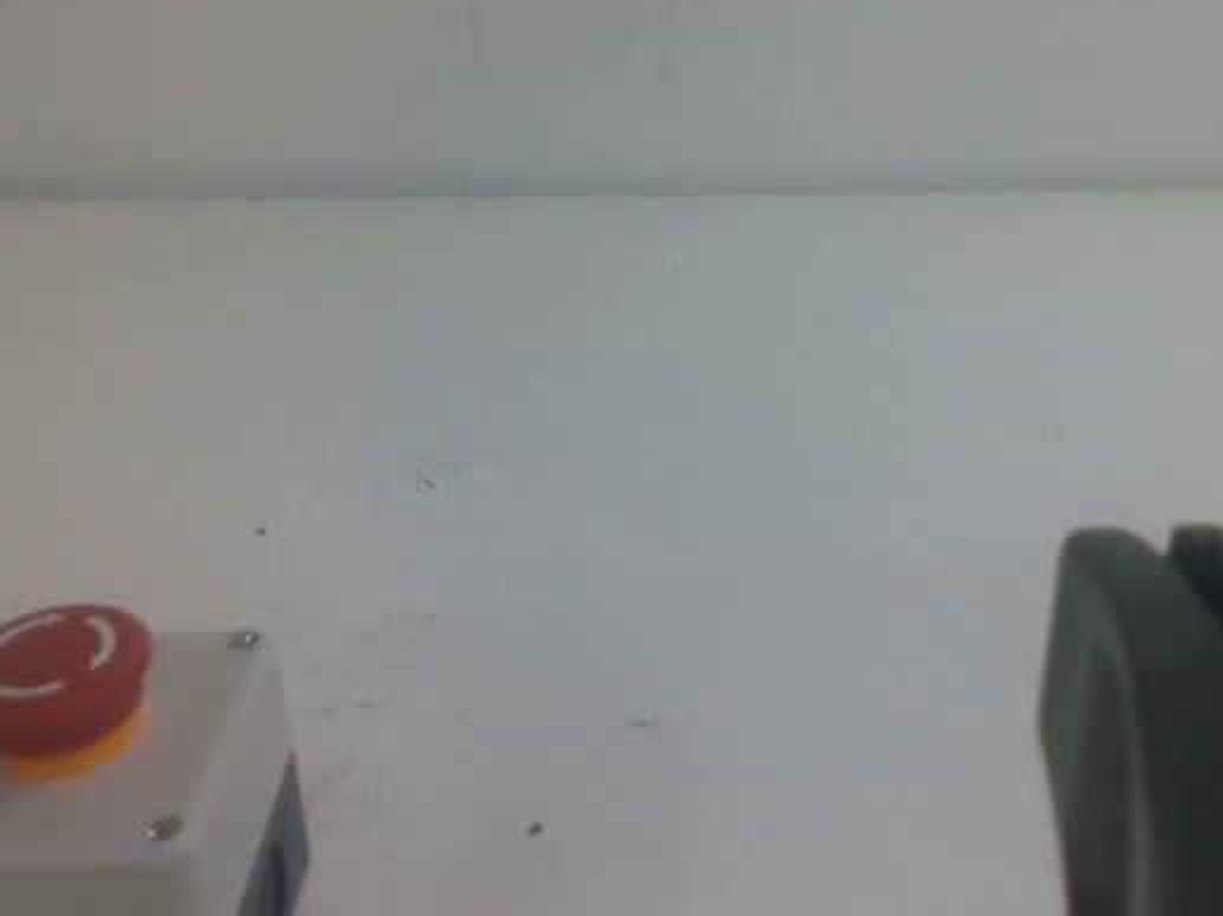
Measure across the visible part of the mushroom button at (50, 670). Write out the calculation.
True size ≈ 3.6 cm
Edge pixels: (50, 609), (50, 777)
Size in the image = 777 - 609 = 168 px
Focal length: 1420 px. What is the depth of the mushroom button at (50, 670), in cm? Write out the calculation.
Distance = focal length × true size / size in the image = 1420 × 3.6 / 168 = 30.4 cm
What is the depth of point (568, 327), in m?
0.635
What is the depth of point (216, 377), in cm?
60.5
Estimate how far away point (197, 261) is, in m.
0.730
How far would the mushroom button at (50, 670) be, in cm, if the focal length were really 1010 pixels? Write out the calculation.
Distance = focal length × true size / size in the image = 1010 × 3.6 / 168 = 21.6 cm
